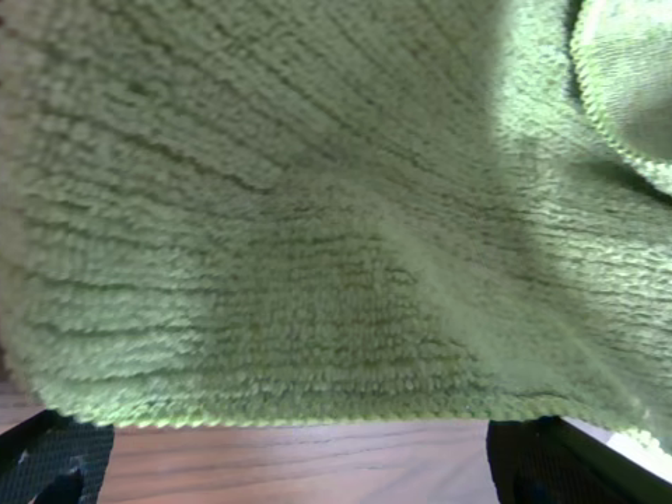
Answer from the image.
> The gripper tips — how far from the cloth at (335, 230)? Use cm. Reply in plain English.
Distance is 3.9 centimeters.
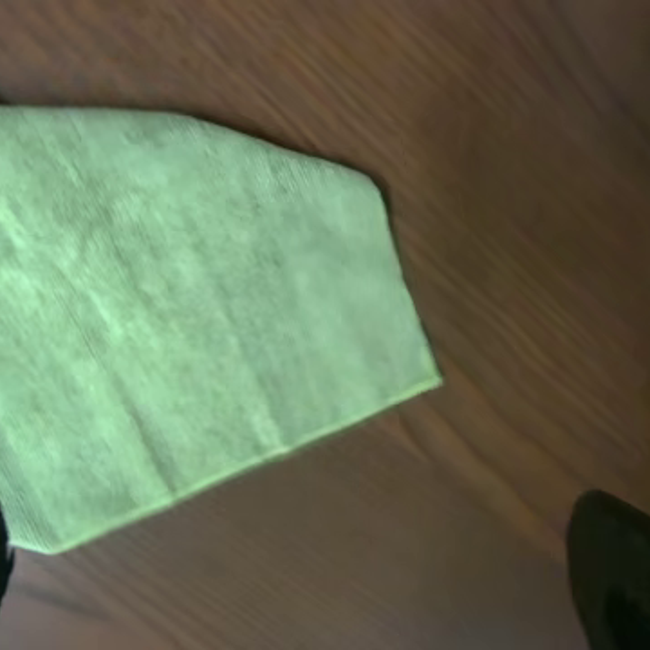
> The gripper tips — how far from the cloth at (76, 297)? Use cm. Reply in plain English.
Distance is 22.4 centimeters.
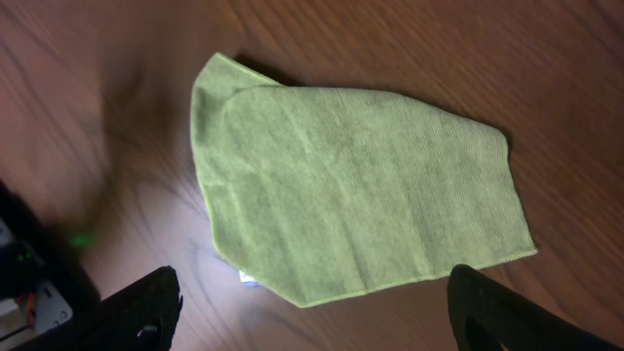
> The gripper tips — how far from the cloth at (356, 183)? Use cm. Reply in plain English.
Distance is 21.7 centimeters.
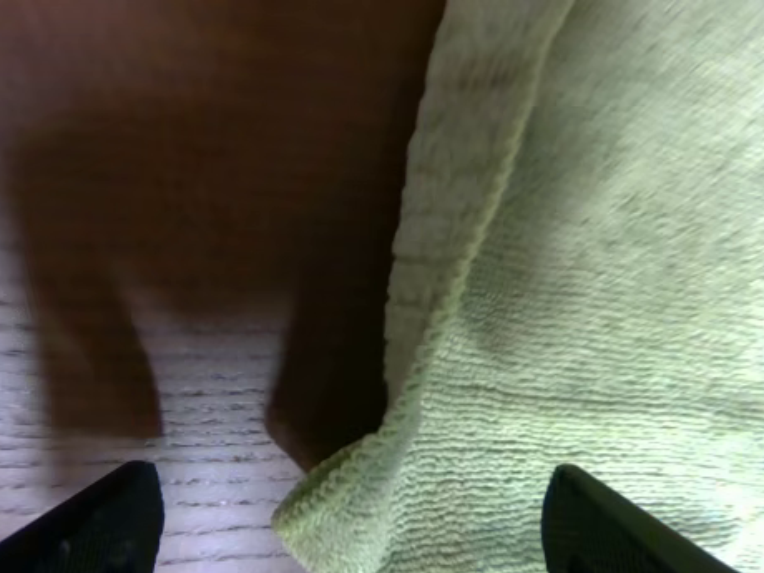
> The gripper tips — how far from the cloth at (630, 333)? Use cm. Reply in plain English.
Distance is 7.8 centimeters.
